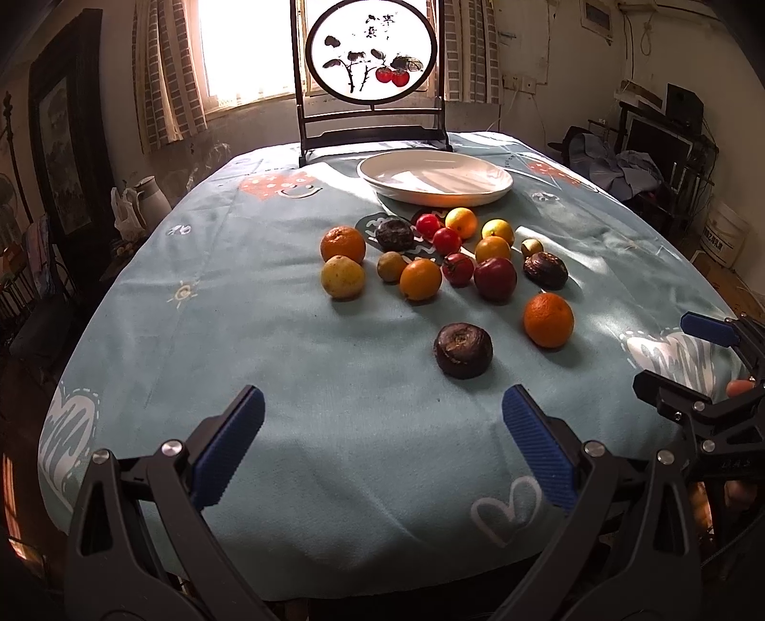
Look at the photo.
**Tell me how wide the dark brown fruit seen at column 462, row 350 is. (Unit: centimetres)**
Roughly 4.2 centimetres.

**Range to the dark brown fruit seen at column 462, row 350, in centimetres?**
Roughly 19.1 centimetres.

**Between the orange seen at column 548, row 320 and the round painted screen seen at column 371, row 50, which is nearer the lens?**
The orange.

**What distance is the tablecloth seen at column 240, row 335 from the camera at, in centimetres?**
Roughly 23.1 centimetres.

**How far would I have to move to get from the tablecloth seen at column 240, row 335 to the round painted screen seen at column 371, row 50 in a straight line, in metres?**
Roughly 0.666 metres.

